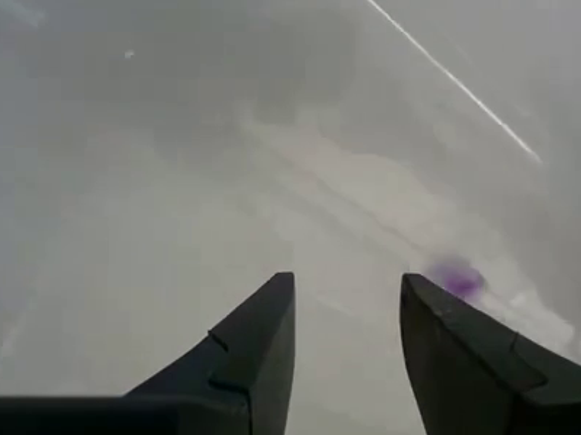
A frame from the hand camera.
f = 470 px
I want to know how far the spot at pixel (440, 369) is from the camera. Answer: Somewhere near 3.2 inches.
The spot at pixel (455, 427) is how far from the camera? Answer: Close to 3.0 inches.
How far away from the viewer does the spot at pixel (404, 152) sit? Answer: About 6.8 inches.
depth from camera for the spot at pixel (449, 313) Answer: That's 3.2 inches.
How far away does the spot at pixel (173, 0) sit from the point where this was shot? Answer: Maybe 5.4 inches.
Looking at this photo, what's the depth of the spot at pixel (445, 108)? Answer: The depth is 6.6 inches.
In this picture, how far from the camera is the spot at pixel (554, 329)? Answer: Its depth is about 9.3 inches.
